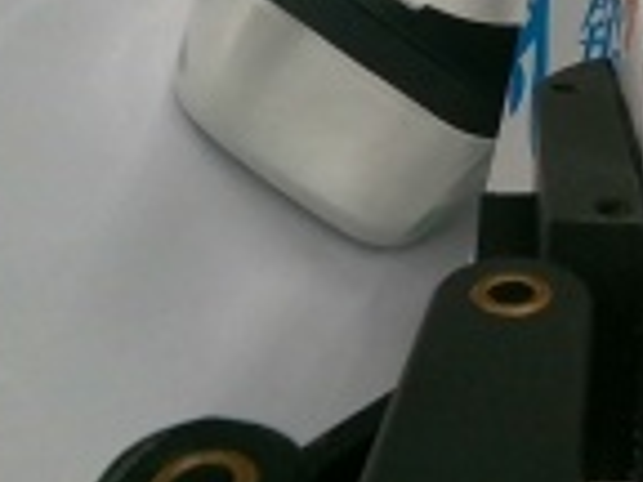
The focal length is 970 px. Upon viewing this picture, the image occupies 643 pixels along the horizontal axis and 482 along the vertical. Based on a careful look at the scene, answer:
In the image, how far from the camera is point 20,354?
0.21 meters

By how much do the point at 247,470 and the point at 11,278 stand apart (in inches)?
6.27

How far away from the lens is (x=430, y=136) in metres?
0.18

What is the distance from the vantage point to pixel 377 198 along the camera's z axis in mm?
214

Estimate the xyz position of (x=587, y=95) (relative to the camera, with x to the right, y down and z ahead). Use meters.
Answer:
(0.029, -0.016, 0.101)

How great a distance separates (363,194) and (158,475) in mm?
152

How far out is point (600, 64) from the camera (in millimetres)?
114

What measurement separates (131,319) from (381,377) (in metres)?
0.06

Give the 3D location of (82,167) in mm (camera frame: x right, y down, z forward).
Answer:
(-50, -17, 225)

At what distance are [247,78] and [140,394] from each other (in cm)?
6.8

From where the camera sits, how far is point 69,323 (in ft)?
0.70

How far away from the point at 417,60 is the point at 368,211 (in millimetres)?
63

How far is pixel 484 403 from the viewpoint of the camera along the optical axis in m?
0.06

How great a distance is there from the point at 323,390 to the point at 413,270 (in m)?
0.04

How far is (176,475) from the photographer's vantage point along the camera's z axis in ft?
0.21

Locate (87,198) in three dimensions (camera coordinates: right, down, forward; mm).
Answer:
(-49, -10, 222)

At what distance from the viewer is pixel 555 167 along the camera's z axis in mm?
86

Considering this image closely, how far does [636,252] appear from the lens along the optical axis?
0.253ft
